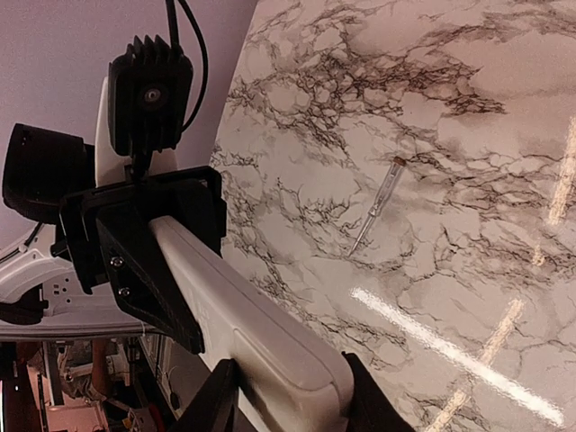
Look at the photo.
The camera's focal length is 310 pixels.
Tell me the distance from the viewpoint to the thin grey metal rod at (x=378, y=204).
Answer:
About 34.4 cm
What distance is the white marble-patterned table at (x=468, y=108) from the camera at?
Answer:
About 26.7 cm
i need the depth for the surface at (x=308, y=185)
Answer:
About 43.9 cm
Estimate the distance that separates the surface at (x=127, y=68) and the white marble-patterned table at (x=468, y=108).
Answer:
About 30.6 cm
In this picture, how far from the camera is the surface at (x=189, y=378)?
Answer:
About 70.0 cm
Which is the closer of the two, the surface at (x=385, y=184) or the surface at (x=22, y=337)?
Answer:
The surface at (x=385, y=184)
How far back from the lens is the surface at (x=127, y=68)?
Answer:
About 10.6 cm
